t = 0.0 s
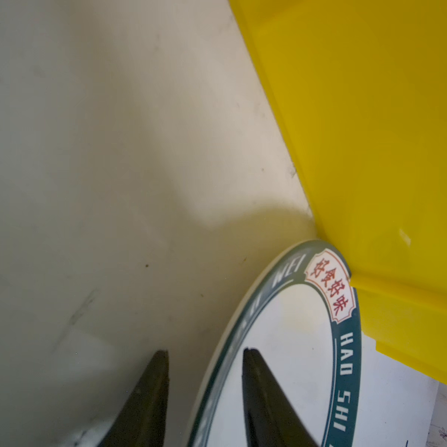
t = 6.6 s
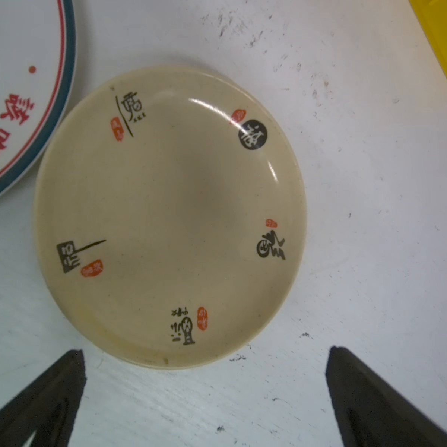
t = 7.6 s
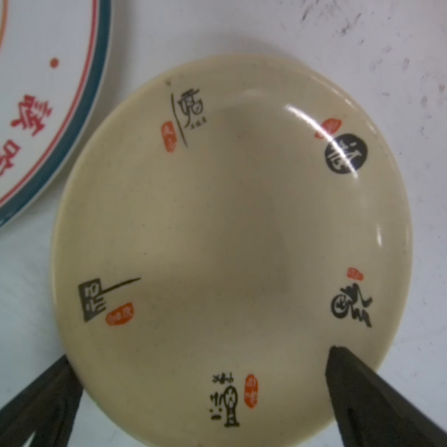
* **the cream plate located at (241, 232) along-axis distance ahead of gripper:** 3.6 cm
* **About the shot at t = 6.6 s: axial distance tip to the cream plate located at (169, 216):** 7.0 cm
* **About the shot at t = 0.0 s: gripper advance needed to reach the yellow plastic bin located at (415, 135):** 2.6 cm
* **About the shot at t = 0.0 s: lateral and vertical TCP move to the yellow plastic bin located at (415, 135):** right: 7.2 cm / up: 7.4 cm
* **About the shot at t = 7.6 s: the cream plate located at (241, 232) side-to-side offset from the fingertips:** right: 1.6 cm
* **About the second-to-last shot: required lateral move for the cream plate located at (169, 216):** left
